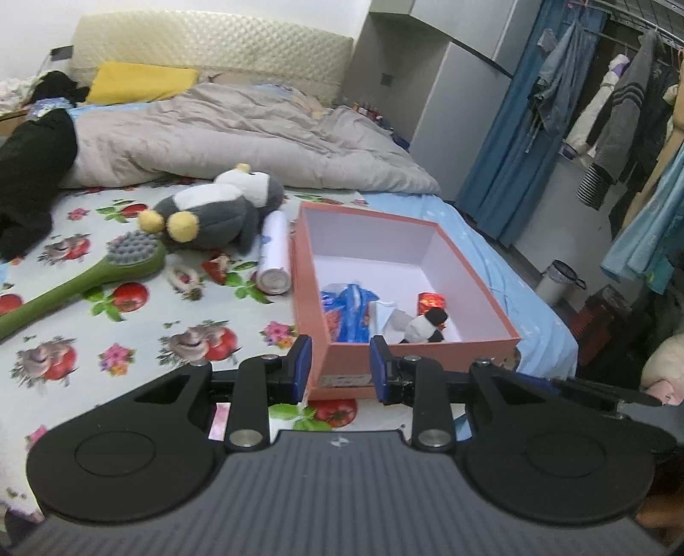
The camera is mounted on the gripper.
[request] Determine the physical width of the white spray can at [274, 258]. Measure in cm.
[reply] 5.1 centimetres
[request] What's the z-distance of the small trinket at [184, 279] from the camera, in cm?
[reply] 50.0 centimetres
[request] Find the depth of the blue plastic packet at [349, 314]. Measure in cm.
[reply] 44.5 centimetres
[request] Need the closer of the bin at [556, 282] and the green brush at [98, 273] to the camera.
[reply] the green brush
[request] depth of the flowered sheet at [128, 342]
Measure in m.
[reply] 0.375 metres
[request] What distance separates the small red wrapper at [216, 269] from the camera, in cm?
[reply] 52.2 centimetres
